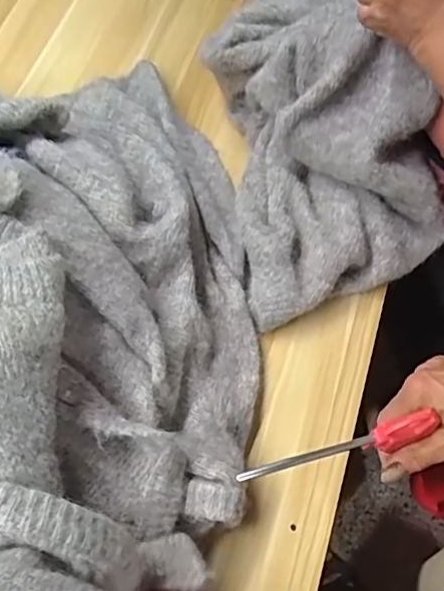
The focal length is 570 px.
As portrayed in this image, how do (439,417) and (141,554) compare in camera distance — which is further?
(141,554)

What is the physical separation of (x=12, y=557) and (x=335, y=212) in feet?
1.588

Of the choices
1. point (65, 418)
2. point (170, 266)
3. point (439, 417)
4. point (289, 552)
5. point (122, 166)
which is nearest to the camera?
point (439, 417)

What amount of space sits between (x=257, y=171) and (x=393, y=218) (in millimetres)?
173

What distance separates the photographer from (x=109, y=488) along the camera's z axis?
474 mm

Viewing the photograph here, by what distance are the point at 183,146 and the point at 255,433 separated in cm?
37.7

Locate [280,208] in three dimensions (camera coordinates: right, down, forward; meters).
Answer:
(0.068, -0.099, 0.671)

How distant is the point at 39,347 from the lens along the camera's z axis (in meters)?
0.442

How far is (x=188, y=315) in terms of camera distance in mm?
576

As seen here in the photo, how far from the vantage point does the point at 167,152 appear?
69.5 cm

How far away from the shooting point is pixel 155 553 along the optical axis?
0.478m

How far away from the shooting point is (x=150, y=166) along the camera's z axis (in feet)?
2.146

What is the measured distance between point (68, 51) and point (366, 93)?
0.464 metres

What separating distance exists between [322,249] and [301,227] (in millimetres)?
44

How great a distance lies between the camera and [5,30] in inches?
32.98

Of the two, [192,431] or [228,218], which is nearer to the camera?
[192,431]

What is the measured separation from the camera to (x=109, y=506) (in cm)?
46.9

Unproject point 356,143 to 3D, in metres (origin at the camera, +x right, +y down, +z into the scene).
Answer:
(0.142, -0.159, 0.617)

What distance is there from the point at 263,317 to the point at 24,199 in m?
0.269

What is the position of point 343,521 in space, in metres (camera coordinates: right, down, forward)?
(0.268, 0.500, 1.206)

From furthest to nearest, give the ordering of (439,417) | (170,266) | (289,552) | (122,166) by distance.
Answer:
(122,166) → (170,266) → (289,552) → (439,417)

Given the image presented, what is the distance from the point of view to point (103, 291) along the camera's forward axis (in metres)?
0.522

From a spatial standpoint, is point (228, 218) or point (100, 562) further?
point (228, 218)
